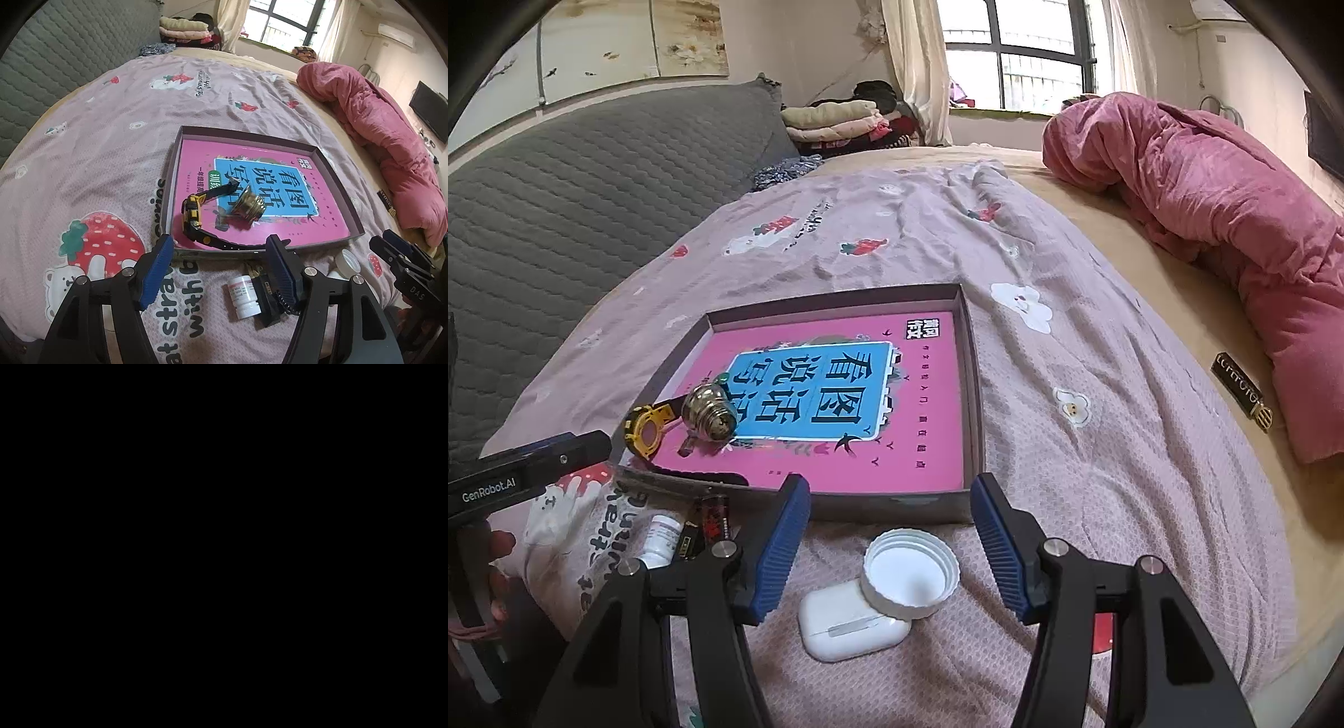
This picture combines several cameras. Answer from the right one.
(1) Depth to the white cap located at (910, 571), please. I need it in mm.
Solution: The z-distance from the camera to the white cap located at (910, 571) is 155 millimetres.
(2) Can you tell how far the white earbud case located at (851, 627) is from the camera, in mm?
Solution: The white earbud case located at (851, 627) appears at a camera distance of 144 millimetres.
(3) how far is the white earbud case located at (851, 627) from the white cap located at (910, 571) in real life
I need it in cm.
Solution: A string stretched from the white cap located at (910, 571) to the white earbud case located at (851, 627) would measure 4 centimetres.
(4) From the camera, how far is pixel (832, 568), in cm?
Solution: Relative to the camera, pixel (832, 568) sits at a depth of 18 centimetres.
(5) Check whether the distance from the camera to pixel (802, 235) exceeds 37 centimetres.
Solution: Yes.
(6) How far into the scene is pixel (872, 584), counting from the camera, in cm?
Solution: From the lens, pixel (872, 584) is about 15 centimetres away.
